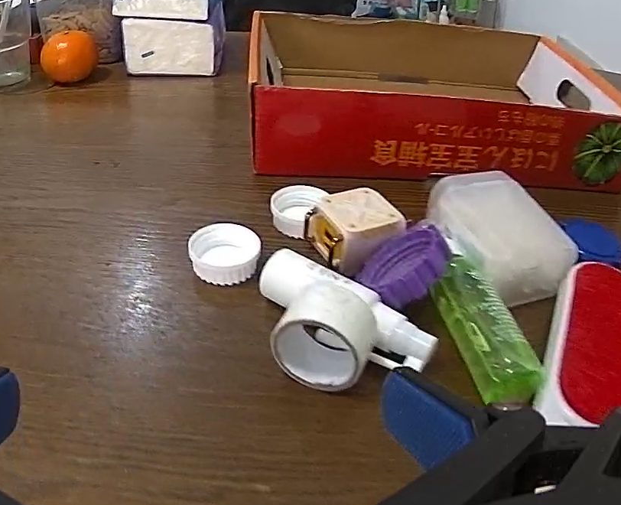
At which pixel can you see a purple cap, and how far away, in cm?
(409,261), 29.7 cm

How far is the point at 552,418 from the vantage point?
0.234m

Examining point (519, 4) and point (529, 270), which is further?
point (519, 4)

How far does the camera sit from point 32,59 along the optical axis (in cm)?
59.5

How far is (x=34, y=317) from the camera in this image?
28.5 centimetres

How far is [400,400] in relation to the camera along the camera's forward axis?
135 millimetres

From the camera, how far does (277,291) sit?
0.298 meters

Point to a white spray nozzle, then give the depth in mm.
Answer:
(321,326), 244 mm

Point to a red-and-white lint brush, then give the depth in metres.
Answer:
[596,333], 0.269 metres

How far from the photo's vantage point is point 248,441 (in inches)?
9.50

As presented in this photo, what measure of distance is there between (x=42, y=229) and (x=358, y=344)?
0.230 m

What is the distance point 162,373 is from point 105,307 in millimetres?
59

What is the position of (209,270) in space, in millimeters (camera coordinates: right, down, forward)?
(-55, 10, 312)

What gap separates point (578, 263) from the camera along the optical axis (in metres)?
0.349

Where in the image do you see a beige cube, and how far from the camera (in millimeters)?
[356,219], 329 millimeters

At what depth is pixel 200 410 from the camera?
0.252 metres

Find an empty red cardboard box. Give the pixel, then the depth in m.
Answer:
[436,138], 0.409 m

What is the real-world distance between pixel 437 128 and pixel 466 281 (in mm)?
149

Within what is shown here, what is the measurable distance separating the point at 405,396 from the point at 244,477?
0.121m

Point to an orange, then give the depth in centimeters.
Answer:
[69,58], 53.7 centimeters

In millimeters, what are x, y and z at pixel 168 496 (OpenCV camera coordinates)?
(-55, 100, 214)

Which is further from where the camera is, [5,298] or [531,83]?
[531,83]

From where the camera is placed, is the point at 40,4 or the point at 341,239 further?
the point at 40,4
